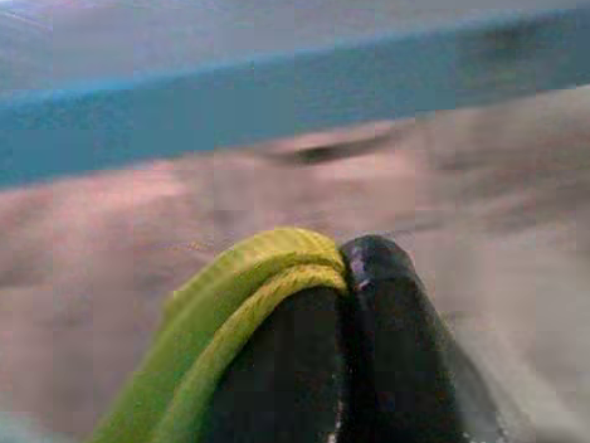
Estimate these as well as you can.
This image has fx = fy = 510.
1. Which is farther out, the spot at 262,359 or the spot at 545,349?
The spot at 545,349
2. Compute the depth of the spot at 578,399 in camera coordinates.
83.5 centimeters
3. How far is the spot at 310,274 from the spot at 210,305?
1.5 centimeters
4. How far into the scene is the spot at 380,320, counting from the camera?
6.6 centimeters
5. Give me the range from the camera to the spot at 195,317.
7.1 centimeters
6. I'd like the distance from the camera to the spot at 310,274.
7.1 centimeters
